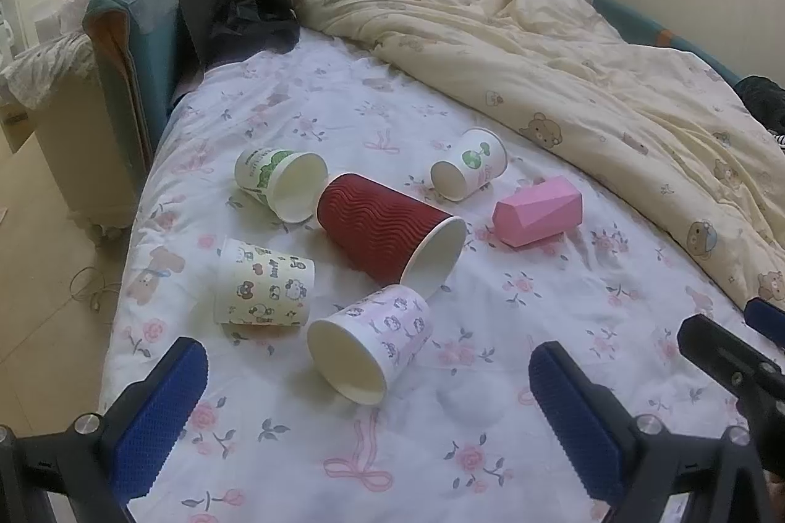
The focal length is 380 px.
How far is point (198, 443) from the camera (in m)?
0.215
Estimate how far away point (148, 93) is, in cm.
41.6
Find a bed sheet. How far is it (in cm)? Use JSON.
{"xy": [445, 502], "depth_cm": 21.0}
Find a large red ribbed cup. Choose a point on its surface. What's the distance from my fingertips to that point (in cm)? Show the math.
Where the fingertips would meet: pixel (366, 333), depth: about 13.1 cm
Large red ribbed cup: pixel (400, 240), depth: about 28.8 cm
Ahead = object depth - fingertip depth = 28.8 - 13.1 = 15.7 cm
Right of the fingertips: about 2.6 cm
Down from the fingertips: about -3.0 cm
Straight-line distance = sqrt(ahead^2 + right^2 + down^2) = sqrt(15.7^2 + 2.6^2 + (-3.0)^2) = 16.2 cm
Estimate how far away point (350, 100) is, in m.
0.563
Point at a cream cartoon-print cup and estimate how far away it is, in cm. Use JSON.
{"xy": [363, 346], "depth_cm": 22.2}
